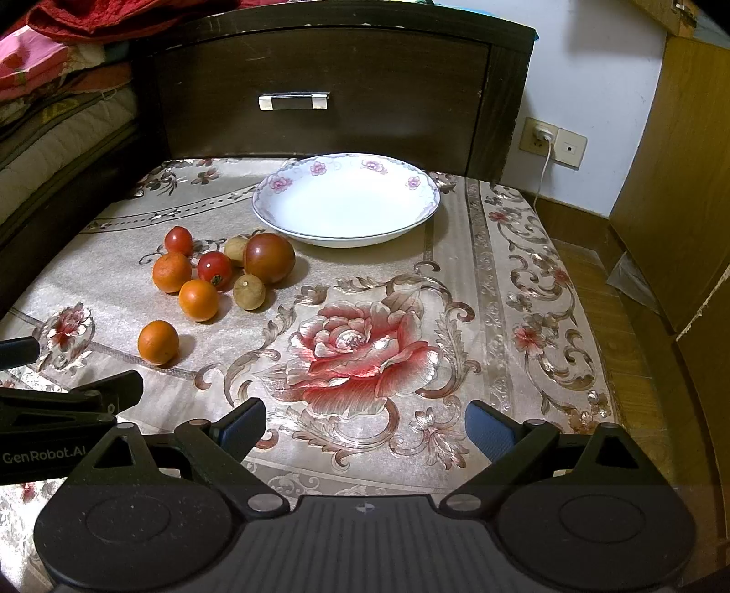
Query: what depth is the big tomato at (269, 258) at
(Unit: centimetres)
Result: 24.1 centimetres.
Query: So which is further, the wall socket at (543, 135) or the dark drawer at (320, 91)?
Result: The wall socket.
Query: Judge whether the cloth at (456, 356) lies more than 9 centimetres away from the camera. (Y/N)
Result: Y.
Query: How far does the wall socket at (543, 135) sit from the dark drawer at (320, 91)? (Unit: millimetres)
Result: 572 millimetres.
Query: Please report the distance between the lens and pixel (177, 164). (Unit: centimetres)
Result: 41.4 centimetres.
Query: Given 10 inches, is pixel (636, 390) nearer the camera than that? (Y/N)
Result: N.
